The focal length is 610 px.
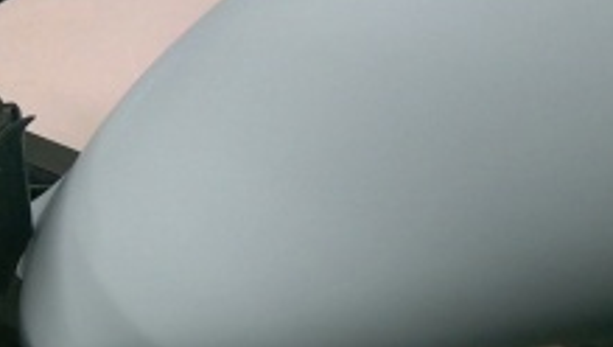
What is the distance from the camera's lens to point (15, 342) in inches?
3.90

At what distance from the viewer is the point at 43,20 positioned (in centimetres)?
38.7

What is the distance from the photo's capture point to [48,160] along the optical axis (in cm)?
11.8

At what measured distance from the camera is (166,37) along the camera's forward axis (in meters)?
0.32

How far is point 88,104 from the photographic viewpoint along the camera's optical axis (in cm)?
28.9

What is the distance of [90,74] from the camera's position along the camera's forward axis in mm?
313

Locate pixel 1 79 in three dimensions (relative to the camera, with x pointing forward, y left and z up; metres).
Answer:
(0.338, 0.182, 0.055)

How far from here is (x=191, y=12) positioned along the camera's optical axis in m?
0.33

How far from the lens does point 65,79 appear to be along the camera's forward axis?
12.42 inches

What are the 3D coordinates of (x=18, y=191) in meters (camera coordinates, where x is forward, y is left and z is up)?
(0.081, 0.041, -0.003)

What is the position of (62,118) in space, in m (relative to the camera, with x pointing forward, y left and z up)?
(0.287, 0.121, 0.027)

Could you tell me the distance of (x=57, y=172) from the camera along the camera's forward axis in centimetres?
11.7
